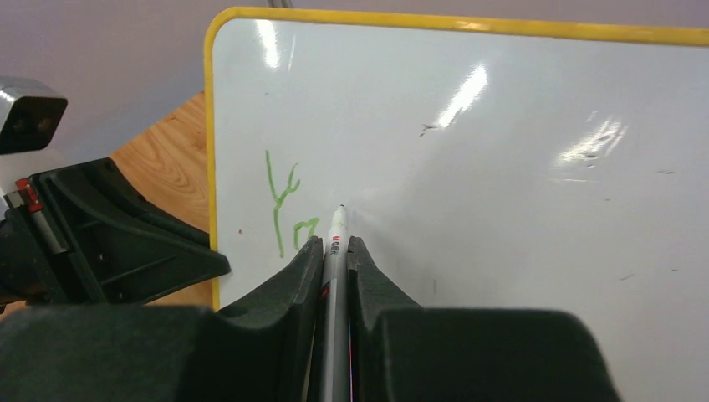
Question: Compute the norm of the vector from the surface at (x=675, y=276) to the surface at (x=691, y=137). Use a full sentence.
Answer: Measured in 3D, the distance from the surface at (x=675, y=276) to the surface at (x=691, y=137) is 5.9 cm.

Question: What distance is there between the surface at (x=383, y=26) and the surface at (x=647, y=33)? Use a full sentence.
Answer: The distance separating the surface at (x=383, y=26) and the surface at (x=647, y=33) is roughly 10.5 cm.

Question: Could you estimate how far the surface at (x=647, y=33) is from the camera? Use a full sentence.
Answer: Relative to the camera, the surface at (x=647, y=33) sits at a depth of 13.5 cm.

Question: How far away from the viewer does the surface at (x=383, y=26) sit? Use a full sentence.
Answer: The camera is separated from the surface at (x=383, y=26) by 17.0 cm.

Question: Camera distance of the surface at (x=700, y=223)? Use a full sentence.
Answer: From where the picture was taken, the surface at (x=700, y=223) is about 14.2 cm away.

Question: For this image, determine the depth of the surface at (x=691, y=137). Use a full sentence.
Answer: The range from the camera to the surface at (x=691, y=137) is 13.6 cm.

